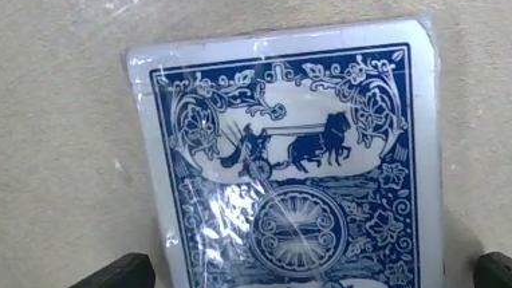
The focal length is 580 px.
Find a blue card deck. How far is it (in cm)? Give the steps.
Position in the image: (290, 117)
Endpoints: (162, 229), (441, 202)
Apparent size = √((441 − 162)² + (229 − 202)²) = 280 px
Physical size ≈ 6.5 cm
Distance = focal length × physical size ÷ apparent size = 580 × 6.5 ÷ 280 = 13.5 cm
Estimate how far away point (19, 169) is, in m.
0.15
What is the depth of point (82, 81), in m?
0.14
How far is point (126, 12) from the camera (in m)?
0.14
